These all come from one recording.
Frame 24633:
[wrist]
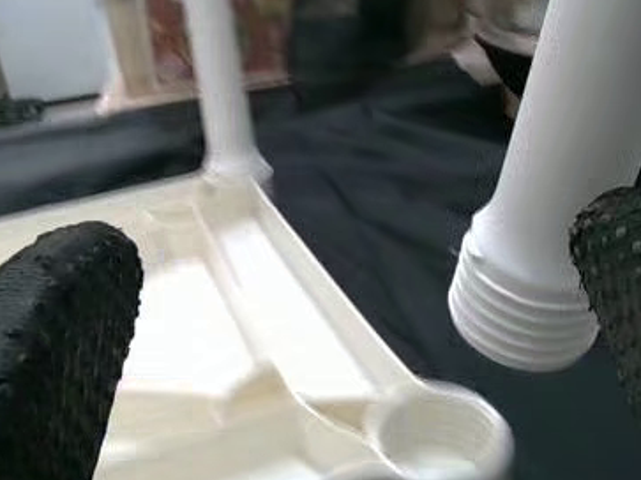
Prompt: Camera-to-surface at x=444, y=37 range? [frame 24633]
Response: Depth: 944 millimeters.

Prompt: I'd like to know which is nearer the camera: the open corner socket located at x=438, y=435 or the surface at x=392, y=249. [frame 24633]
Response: That's the open corner socket located at x=438, y=435.

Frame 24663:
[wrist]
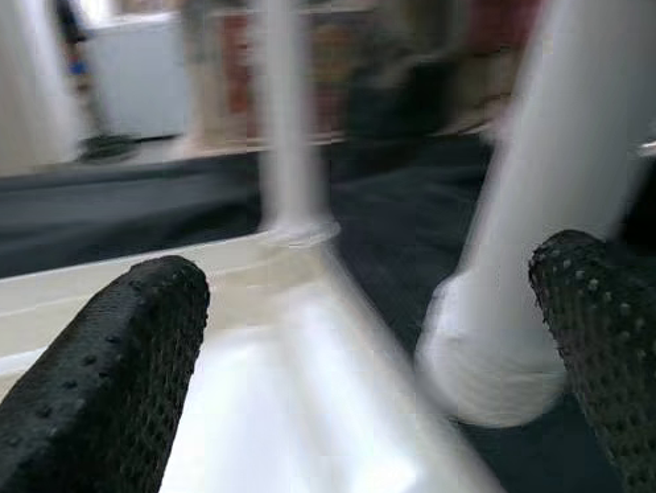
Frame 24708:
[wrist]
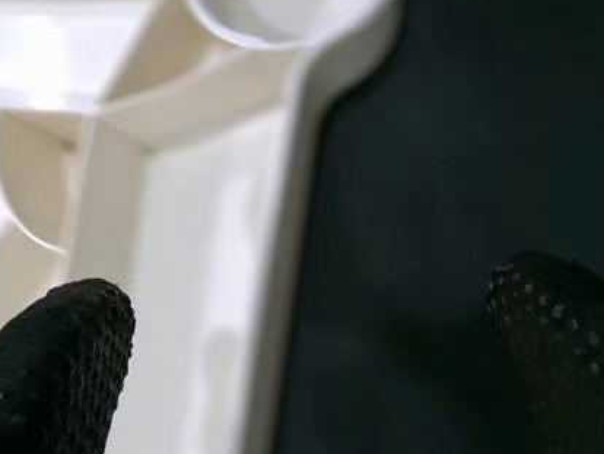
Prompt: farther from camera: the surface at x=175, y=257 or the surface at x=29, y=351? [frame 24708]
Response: The surface at x=175, y=257 is the more distant one.

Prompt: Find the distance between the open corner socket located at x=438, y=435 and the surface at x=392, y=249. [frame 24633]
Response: Approximately 219 millimeters.

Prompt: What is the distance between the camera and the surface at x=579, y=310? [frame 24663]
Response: The surface at x=579, y=310 sits about 84 millimeters away.

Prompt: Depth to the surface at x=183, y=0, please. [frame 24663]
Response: Roughly 717 millimeters.

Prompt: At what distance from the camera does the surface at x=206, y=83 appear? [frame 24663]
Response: Depth: 760 millimeters.

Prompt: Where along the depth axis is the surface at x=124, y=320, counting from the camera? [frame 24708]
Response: 90 millimeters or so.

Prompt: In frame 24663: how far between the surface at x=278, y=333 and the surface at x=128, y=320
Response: About 282 millimeters apart.

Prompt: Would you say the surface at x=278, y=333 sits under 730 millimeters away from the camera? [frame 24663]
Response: yes

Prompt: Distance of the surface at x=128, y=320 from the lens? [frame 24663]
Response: Roughly 72 millimeters.

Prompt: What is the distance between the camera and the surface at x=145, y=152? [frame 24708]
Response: Close to 160 millimeters.

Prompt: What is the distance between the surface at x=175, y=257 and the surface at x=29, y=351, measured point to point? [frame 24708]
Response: That's roughly 84 millimeters.

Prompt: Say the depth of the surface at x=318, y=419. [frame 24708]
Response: Its depth is about 141 millimeters.

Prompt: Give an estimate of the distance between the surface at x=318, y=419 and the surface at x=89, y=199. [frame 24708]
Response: Straight line: 78 millimeters.

